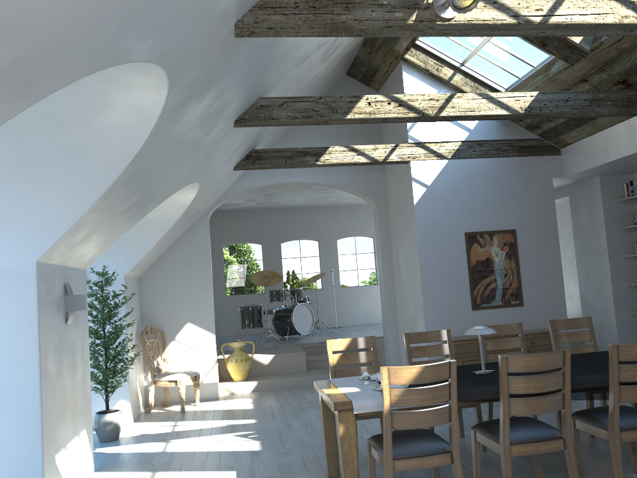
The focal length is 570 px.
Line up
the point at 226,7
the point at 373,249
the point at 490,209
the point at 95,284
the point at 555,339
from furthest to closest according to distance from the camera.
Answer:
the point at 373,249
the point at 490,209
the point at 95,284
the point at 555,339
the point at 226,7

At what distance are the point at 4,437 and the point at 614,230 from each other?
7670 mm

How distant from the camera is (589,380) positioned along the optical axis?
13.0 ft

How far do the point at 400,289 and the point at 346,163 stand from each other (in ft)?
7.03

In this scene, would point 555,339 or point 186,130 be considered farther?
point 555,339

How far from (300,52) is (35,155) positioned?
103 inches

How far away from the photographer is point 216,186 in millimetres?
7392

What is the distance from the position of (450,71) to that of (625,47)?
8.25 ft

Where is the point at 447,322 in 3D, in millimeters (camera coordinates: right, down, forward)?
(1709, 1098, 7507)

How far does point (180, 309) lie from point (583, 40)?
6.12m

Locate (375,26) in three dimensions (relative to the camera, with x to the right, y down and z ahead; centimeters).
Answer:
(36, -134, 357)

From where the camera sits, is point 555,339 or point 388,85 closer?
point 555,339

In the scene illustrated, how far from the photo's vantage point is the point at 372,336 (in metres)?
5.35

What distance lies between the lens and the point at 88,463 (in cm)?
488

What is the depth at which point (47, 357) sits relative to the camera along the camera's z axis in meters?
4.00

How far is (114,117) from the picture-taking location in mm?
3569

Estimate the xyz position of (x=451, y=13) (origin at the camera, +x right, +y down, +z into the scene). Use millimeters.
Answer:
(837, -1425, 3591)

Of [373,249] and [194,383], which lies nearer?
[194,383]

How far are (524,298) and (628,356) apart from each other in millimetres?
4221

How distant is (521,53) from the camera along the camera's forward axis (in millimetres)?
6910

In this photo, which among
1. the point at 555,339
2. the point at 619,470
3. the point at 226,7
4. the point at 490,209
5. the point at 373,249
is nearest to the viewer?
the point at 226,7

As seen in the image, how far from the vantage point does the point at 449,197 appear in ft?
25.2

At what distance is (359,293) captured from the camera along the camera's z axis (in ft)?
45.7
